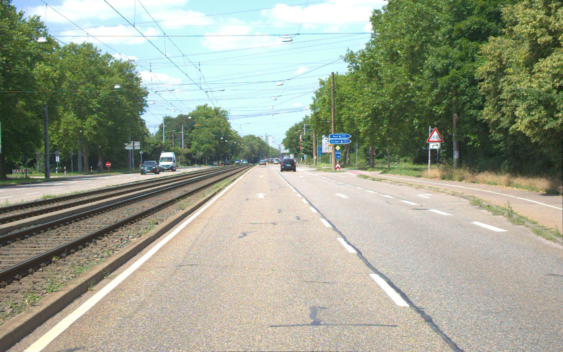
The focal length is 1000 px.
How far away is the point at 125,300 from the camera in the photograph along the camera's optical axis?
37.2ft

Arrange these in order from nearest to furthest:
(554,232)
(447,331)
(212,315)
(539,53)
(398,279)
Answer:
(447,331), (212,315), (398,279), (554,232), (539,53)

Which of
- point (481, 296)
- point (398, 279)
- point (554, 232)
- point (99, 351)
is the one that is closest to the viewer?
point (99, 351)

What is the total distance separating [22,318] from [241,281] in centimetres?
420

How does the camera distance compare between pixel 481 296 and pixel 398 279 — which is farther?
pixel 398 279

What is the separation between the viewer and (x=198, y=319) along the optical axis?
32.7 feet

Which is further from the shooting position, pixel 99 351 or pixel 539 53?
pixel 539 53

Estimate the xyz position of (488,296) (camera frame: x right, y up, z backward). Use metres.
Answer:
(2.45, -1.45, -11.77)

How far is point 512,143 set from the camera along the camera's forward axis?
49.5m

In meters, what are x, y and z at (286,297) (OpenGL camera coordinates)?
(0.07, -1.44, -11.68)

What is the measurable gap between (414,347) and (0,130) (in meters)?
70.7

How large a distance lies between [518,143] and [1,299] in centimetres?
3966

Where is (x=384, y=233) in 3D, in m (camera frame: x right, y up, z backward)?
(2.26, -1.31, -21.64)

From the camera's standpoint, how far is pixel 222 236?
2088cm

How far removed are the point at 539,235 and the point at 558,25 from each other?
64.4ft

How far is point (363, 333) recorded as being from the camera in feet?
30.9

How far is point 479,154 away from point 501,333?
62108mm

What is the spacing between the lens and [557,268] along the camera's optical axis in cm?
1487

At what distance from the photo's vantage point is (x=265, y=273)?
1422 centimetres

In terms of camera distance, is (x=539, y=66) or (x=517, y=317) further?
(x=539, y=66)

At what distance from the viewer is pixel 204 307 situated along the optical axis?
35.6ft

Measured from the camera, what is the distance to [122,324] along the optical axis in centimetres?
973

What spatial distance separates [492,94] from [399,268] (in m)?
34.2
